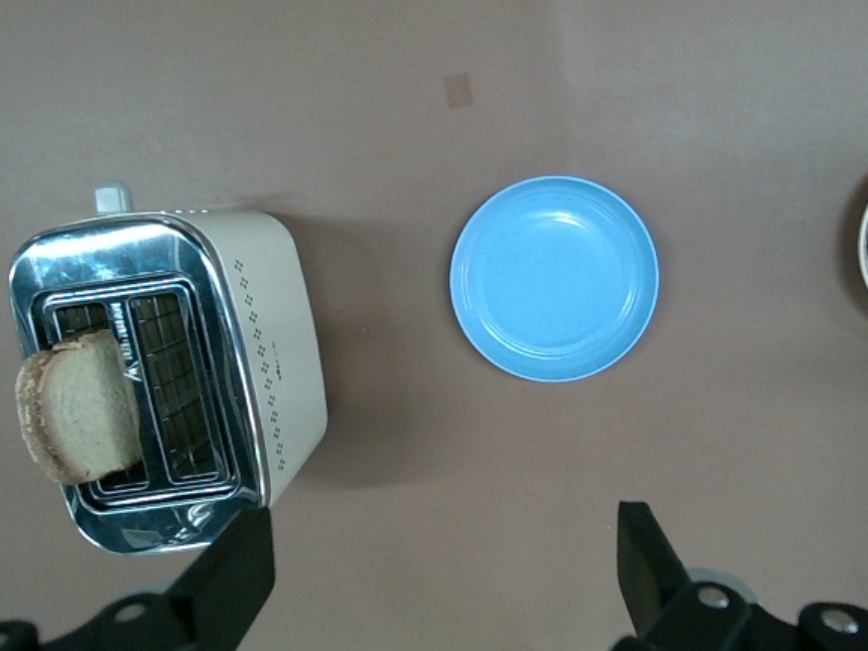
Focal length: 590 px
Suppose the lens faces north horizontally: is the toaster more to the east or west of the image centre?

west

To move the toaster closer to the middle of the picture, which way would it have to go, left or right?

right

